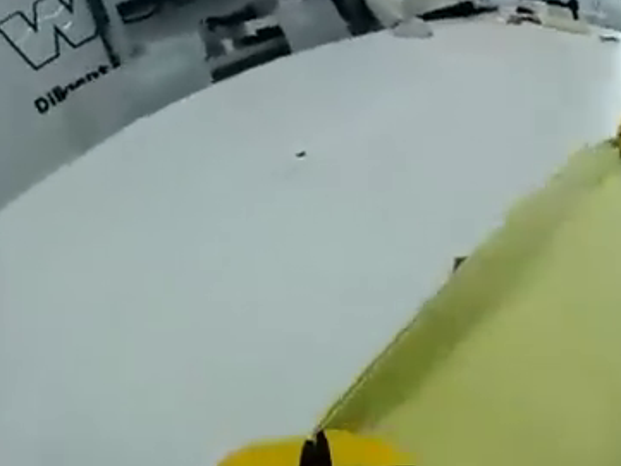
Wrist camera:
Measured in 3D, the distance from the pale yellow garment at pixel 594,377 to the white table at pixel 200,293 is 0.22m.
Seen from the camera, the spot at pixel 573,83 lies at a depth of 0.42m.
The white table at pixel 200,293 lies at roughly 0.22m from the camera.
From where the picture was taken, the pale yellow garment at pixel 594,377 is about 0.11m away.
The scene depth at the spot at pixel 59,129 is 1.89m.
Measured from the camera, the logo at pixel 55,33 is 1.65m away.
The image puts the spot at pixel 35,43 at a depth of 1.59m.
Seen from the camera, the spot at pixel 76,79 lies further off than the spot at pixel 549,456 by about 1.77m.
